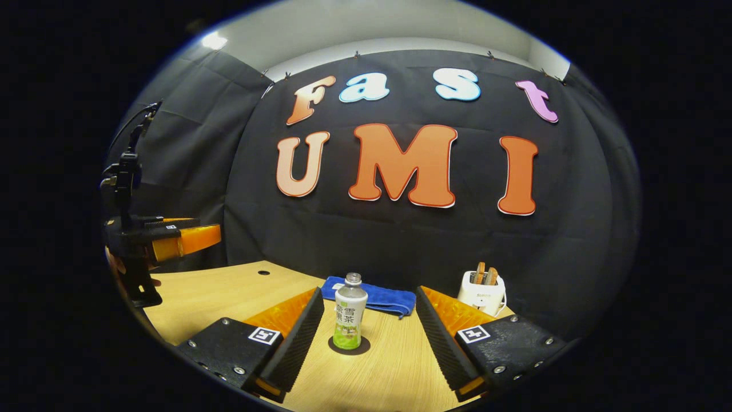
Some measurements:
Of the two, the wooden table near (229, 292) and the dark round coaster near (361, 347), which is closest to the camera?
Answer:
The dark round coaster
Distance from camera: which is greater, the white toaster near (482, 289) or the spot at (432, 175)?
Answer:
The spot at (432, 175)
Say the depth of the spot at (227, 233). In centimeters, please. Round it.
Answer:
88 cm
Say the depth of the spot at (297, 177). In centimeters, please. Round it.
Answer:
75 cm
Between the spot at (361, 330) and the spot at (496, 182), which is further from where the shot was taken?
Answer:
The spot at (496, 182)
